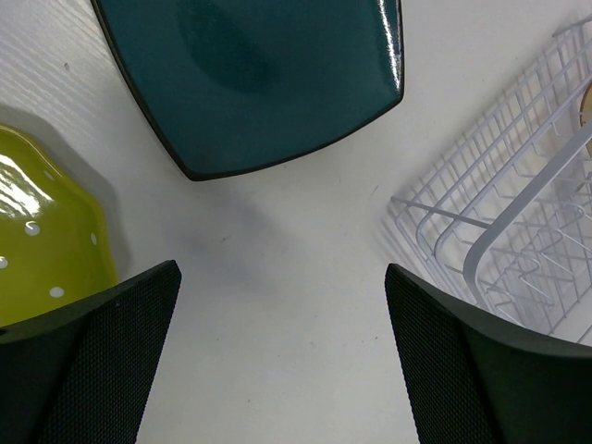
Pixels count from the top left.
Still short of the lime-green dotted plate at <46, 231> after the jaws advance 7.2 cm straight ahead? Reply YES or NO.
NO
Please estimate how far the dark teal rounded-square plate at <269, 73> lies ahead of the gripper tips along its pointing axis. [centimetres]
about 13.4 cm
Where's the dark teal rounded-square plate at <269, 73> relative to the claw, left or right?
left
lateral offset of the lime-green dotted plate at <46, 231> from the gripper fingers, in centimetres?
13.9 cm left
